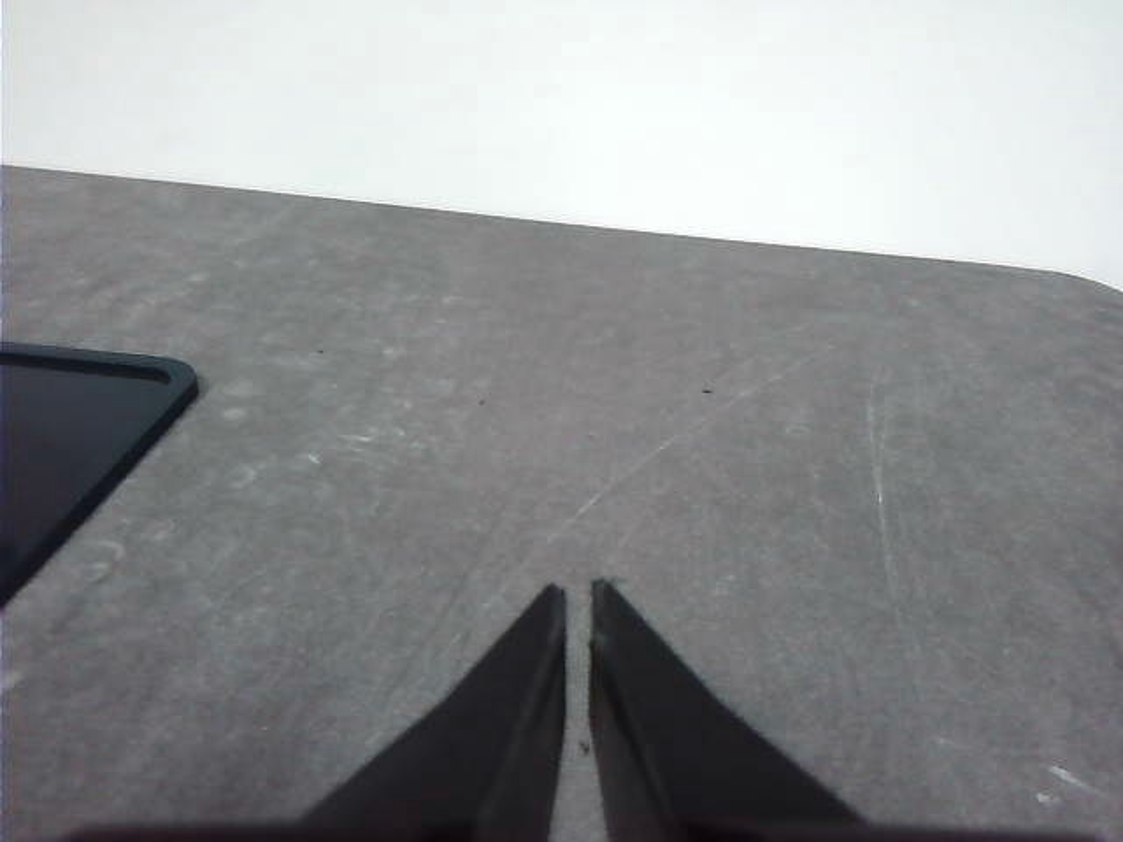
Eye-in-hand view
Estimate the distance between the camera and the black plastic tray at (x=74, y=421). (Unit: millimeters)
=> 369
